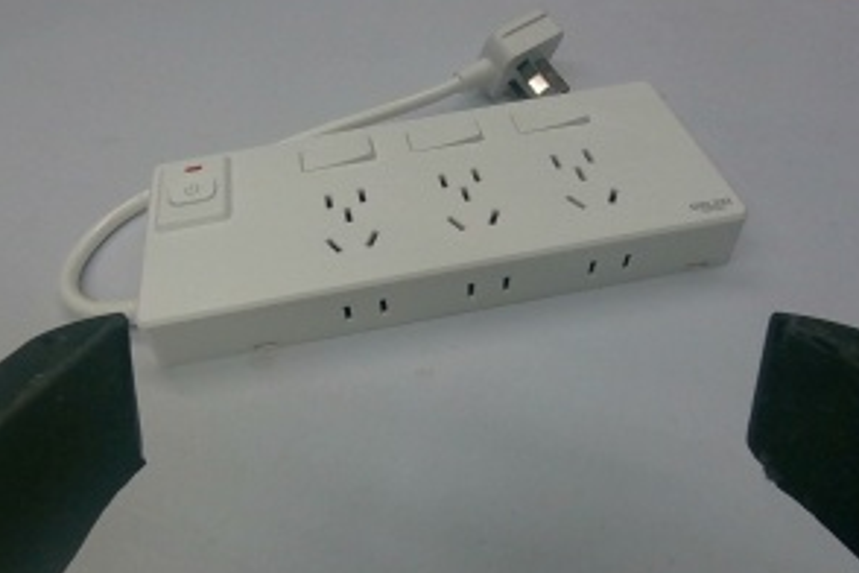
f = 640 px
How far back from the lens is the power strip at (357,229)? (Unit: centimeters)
22.9cm.
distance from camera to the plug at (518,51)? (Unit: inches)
11.1in.
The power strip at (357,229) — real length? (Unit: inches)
8.3in.
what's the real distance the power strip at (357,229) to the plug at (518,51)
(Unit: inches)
4.8in.
